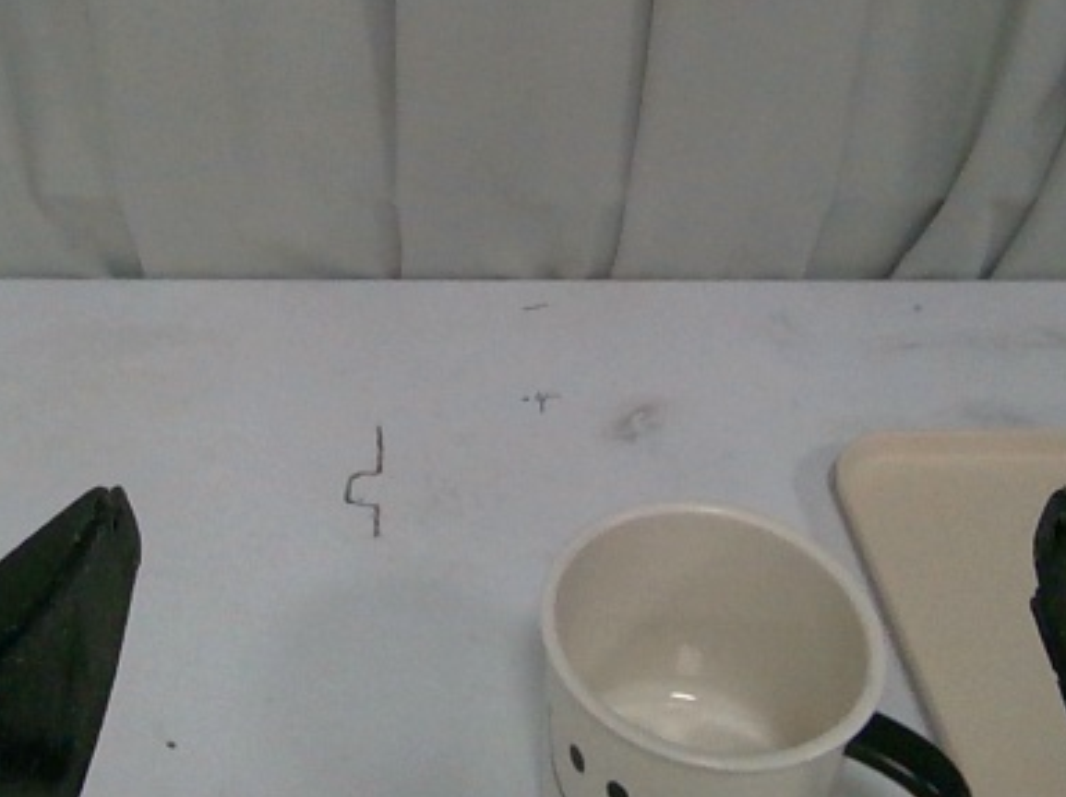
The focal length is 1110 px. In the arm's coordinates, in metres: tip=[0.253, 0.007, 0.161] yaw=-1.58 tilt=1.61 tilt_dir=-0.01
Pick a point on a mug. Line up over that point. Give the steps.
Mug: pixel (712, 707)
Going straight down, the gripper lands: below the picture
Offset right in the picture ~ 0.085 m
Offset up in the picture ~ 0.191 m
Picture right, in the arm's axes = (cos(yaw), sin(yaw)) = (cos(-1.58), sin(-1.58)) = (-0.009, -1.000)
Picture up, in the arm's axes = (-sin(yaw), cos(yaw)) = (1.000, -0.009)
Move = offset right * picture right + offset up * picture up = 0.085 * (-0.009, -1.000) + 0.191 * (1.000, -0.009) = (0.190, -0.087) m
Target = tip + move = (0.253, 0.007) + (0.190, -0.087) = (0.443, -0.080) m
Distance to move = sqrt(0.190**2 + (-0.087)**2) = 0.209 m
Lined up already (within 0.02 m)? 0.209 >= 0.02, so no
